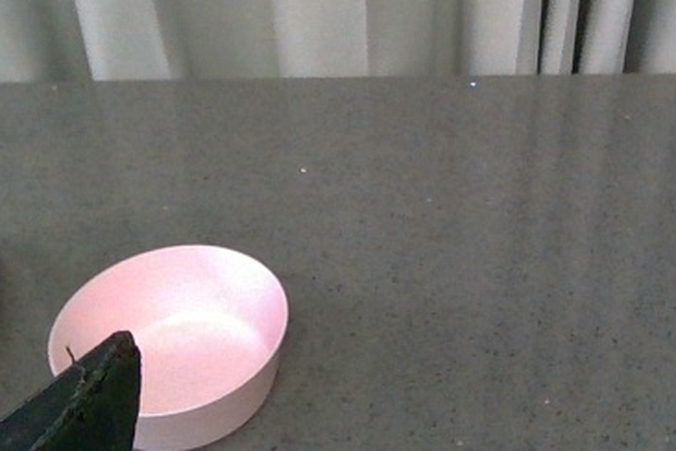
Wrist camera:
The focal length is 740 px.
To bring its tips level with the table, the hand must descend 23.2 centimeters.
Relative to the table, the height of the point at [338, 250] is 0.0 centimeters.
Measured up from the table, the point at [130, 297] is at 2.4 centimeters.
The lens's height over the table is 30.5 centimeters.
